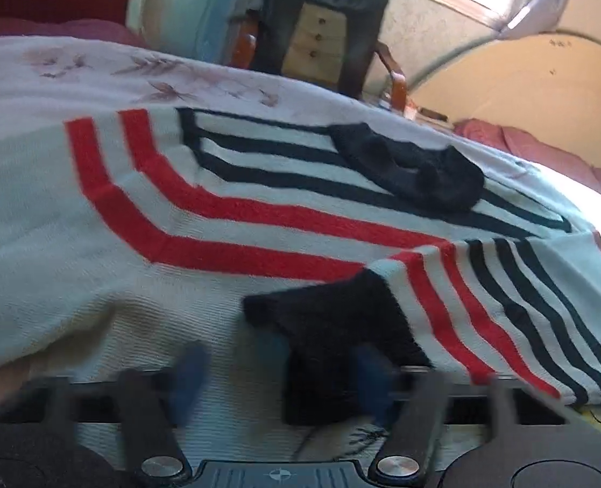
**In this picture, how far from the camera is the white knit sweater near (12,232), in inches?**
6.4 inches

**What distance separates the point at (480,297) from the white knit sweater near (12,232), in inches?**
10.4 inches

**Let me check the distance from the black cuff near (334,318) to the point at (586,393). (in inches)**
6.9 inches

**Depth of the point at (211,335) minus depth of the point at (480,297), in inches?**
-2.7 inches

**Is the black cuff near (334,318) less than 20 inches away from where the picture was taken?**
yep

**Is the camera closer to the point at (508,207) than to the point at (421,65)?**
yep

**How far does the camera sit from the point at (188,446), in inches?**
4.8 inches

